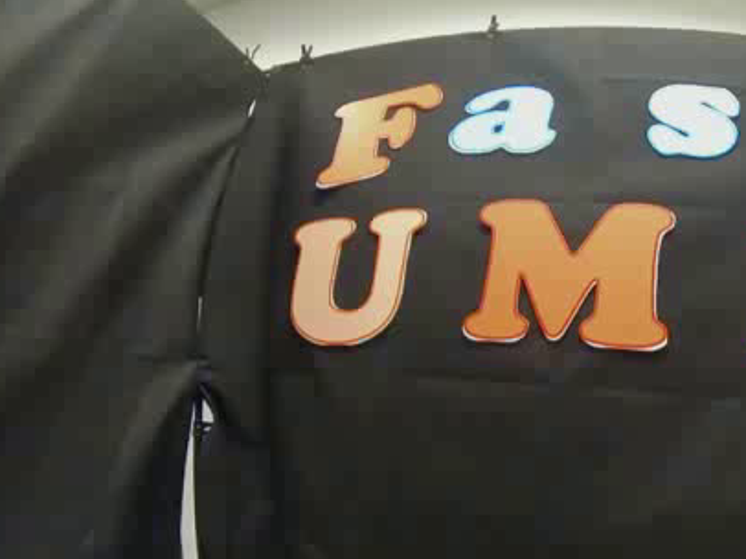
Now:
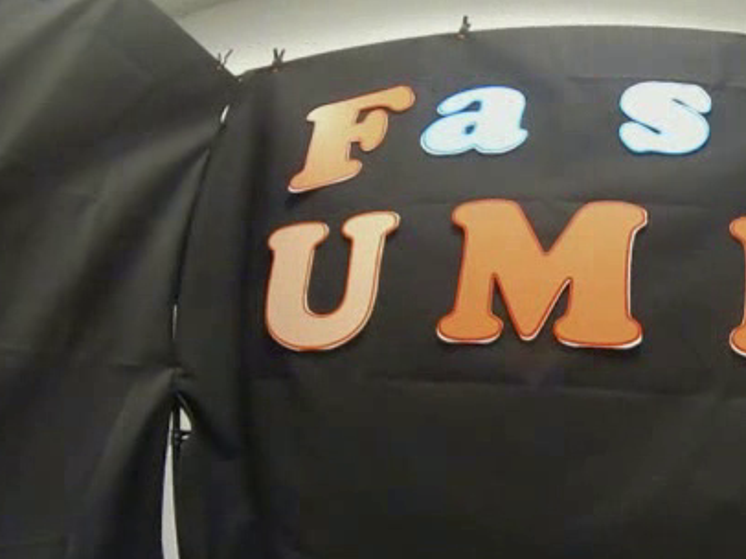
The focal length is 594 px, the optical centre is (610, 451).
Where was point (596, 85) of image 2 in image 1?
[624, 86]
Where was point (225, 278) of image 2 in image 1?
[250, 272]
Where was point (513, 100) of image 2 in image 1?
[541, 100]
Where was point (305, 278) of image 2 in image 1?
[332, 274]
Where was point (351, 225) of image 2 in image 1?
[379, 221]
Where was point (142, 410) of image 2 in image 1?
[164, 402]
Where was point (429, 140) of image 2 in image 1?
[457, 139]
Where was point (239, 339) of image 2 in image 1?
[264, 332]
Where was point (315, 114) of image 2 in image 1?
[343, 111]
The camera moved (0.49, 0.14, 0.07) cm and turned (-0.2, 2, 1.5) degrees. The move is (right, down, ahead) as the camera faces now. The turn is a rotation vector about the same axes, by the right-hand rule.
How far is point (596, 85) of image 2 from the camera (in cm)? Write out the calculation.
In image 1: (624, 86)
Lens distortion: too large to triangulate
Depth by eye ≈ 112.0 cm
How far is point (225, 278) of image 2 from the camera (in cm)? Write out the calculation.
In image 1: (250, 272)
Lens distortion: too large to triangulate
Depth by eye ≈ 117.4 cm
